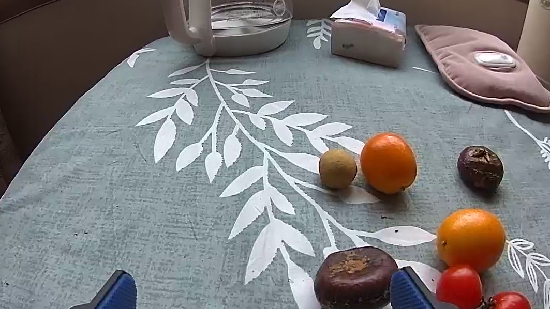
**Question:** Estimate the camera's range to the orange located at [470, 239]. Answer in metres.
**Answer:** Close to 0.140 m.

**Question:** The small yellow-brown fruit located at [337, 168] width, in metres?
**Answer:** Just about 0.027 m.

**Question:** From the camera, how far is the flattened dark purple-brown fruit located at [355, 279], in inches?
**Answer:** Its depth is about 5.1 in.

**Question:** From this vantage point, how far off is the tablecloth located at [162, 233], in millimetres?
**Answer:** 184 mm.

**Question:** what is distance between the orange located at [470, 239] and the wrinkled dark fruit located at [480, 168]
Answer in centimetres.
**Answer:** 8.3 cm or so.

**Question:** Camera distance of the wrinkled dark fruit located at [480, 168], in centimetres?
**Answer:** It's 19.3 cm away.

